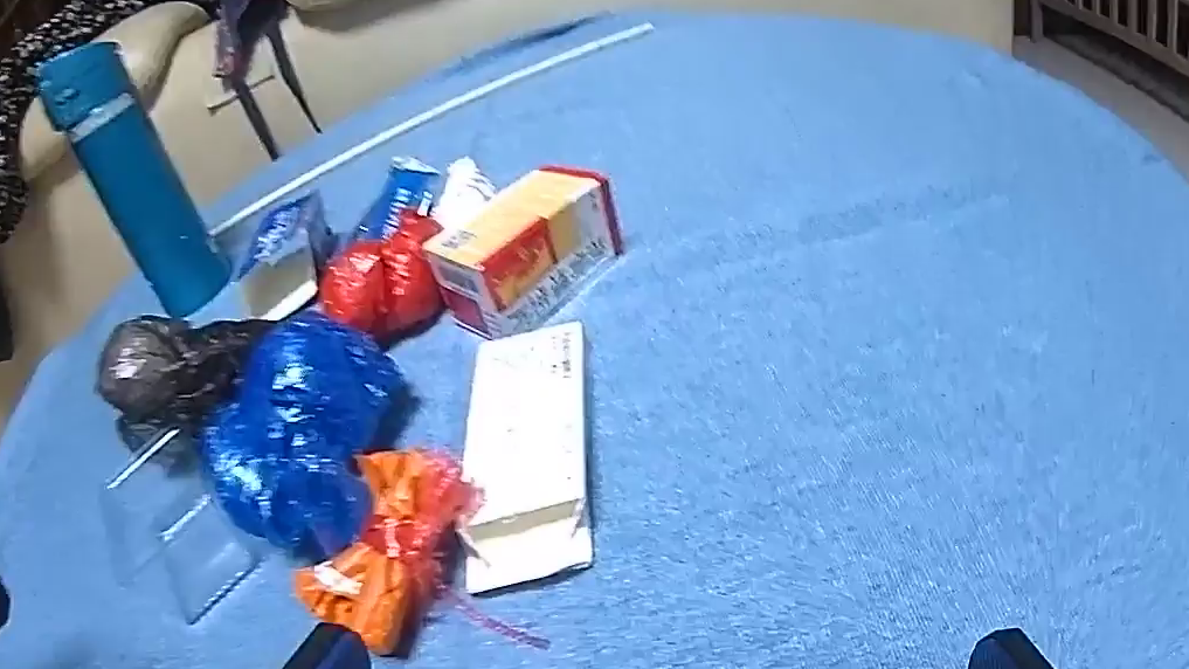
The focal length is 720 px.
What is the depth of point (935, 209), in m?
0.341
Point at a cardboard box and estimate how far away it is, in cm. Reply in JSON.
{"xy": [505, 271], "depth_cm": 30.4}
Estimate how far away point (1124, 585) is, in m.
0.183
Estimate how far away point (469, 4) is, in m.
0.703
